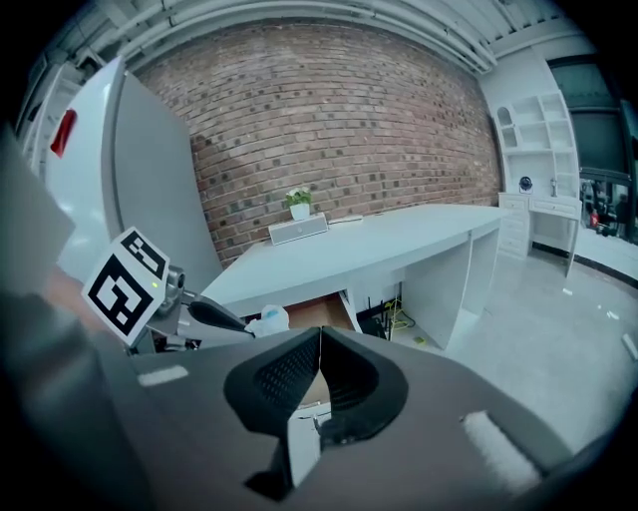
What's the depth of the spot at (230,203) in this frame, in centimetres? 71
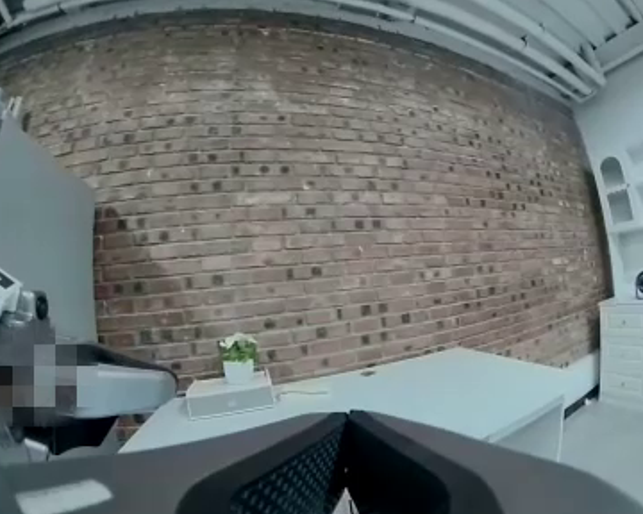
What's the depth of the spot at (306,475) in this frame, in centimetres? 7
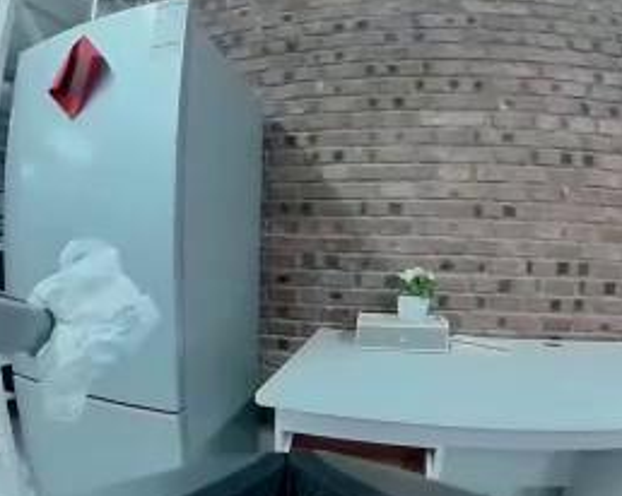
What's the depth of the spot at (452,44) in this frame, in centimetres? 110
